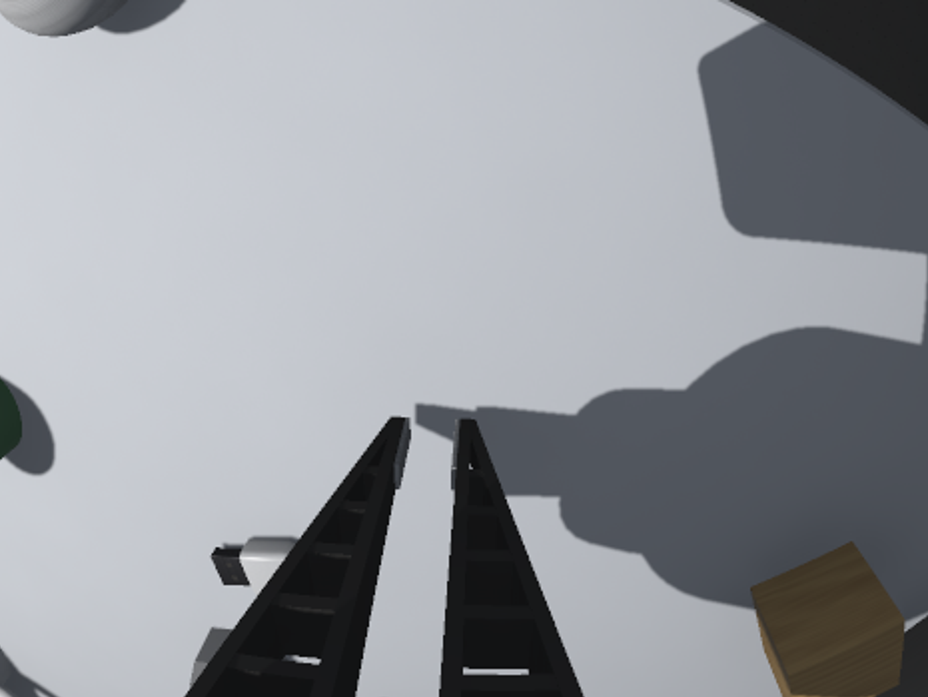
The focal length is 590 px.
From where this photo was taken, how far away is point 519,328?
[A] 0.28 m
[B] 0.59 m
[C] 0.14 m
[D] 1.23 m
[C] 0.14 m
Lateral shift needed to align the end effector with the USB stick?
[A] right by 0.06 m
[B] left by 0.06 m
[B] left by 0.06 m
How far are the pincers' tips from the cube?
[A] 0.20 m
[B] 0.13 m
[B] 0.13 m
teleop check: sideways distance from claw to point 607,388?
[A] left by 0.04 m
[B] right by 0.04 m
[B] right by 0.04 m
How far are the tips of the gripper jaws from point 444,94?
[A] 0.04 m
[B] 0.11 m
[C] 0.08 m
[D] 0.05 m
[C] 0.08 m
